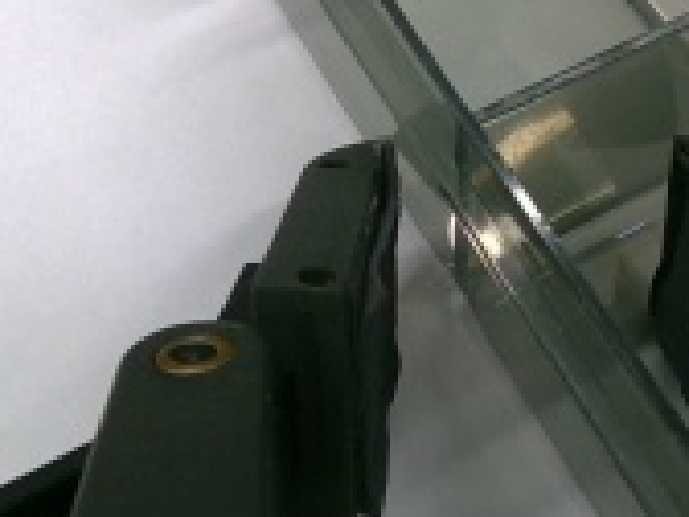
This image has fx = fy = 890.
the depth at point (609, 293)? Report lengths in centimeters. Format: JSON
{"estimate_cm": 10.8}
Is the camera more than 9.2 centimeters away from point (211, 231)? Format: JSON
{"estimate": true}
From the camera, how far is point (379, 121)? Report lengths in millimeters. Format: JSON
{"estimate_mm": 104}
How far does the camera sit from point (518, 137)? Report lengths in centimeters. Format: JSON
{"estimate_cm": 7.9}
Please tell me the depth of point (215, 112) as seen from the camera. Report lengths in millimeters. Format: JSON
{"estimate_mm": 126}
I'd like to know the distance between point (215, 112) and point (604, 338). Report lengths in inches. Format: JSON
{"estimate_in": 3.0}
